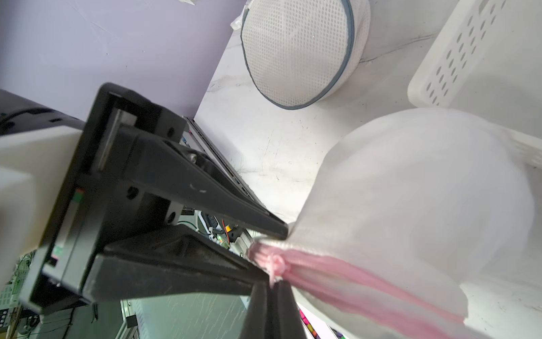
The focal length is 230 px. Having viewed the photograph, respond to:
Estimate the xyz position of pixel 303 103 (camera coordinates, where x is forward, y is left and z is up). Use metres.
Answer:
(0.323, -0.047, 0.088)

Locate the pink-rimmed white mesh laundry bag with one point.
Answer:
[405,194]

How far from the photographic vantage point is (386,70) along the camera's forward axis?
31.1 centimetres

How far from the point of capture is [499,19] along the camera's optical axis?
0.764ft

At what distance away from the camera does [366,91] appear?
32.5cm

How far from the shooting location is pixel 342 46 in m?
0.273

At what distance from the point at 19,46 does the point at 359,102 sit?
0.624 m

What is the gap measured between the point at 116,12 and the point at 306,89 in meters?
0.463

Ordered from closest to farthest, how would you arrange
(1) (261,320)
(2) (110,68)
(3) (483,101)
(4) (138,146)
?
1. (1) (261,320)
2. (4) (138,146)
3. (3) (483,101)
4. (2) (110,68)

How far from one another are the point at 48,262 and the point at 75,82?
56.3cm

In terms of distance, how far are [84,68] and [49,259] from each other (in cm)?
55.6

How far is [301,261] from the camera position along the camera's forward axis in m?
0.098

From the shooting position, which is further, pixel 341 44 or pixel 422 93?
pixel 341 44

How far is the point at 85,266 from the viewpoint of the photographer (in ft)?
0.322

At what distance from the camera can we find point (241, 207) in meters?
0.110

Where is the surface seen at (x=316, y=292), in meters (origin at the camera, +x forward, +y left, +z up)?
(0.094, -0.019, -0.047)

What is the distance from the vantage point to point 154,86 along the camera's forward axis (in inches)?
23.35

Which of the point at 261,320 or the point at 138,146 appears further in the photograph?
the point at 138,146
